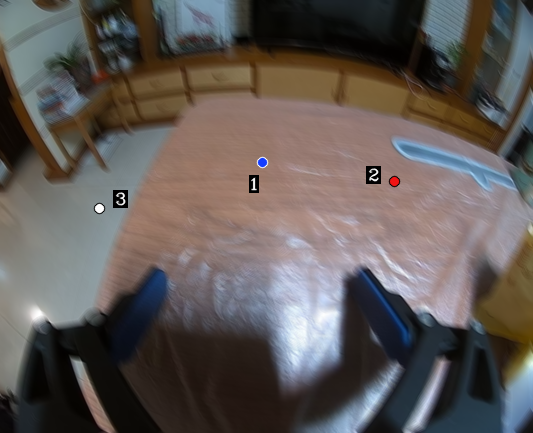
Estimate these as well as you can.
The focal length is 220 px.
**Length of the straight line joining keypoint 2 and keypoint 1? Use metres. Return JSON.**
{"result_m": 0.107}

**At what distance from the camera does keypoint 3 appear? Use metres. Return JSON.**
{"result_m": 1.059}

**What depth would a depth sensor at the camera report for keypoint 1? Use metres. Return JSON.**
{"result_m": 0.163}

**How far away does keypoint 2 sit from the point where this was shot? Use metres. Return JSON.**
{"result_m": 0.158}

